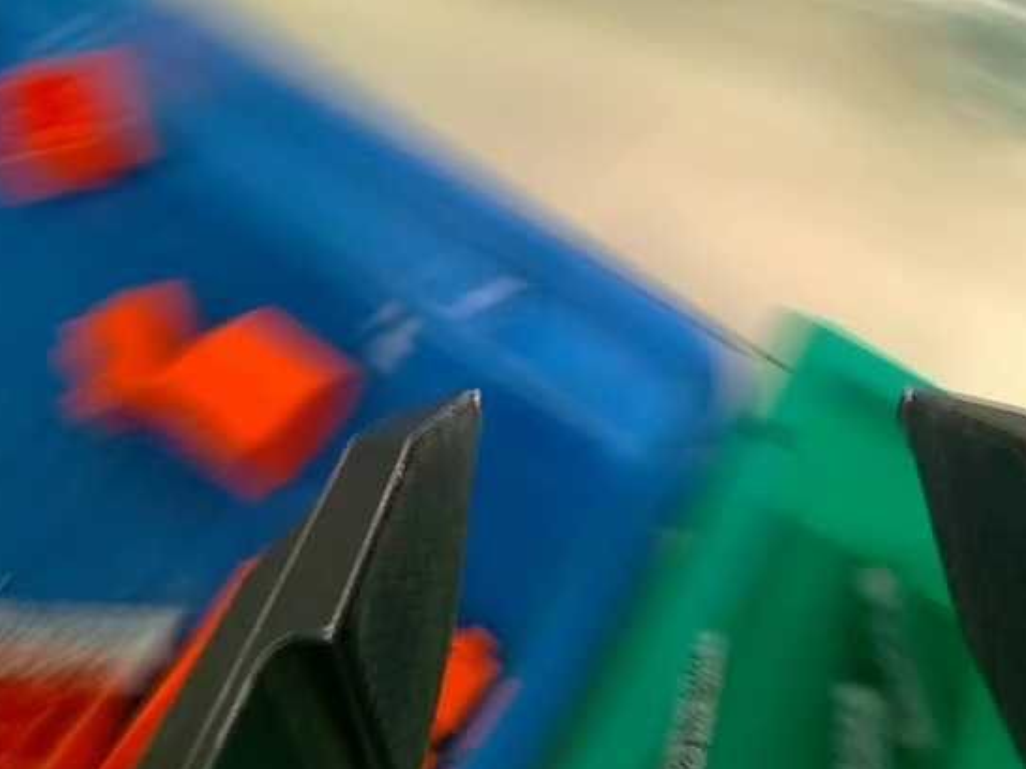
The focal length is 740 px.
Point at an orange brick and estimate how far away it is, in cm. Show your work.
Position in the image: (259, 394)
Opposite edges: (198, 463), (307, 332)
Apparent size = √((307 - 198)² + (463 - 332)²) = 170 px
Real size ≈ 4.7 cm
Distance from the camera = focal length · real size / apparent size = 740 · 4.7 / 170 = 20.5 cm
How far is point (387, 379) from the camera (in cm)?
21.5
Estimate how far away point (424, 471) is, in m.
0.08
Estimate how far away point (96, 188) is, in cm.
22.7
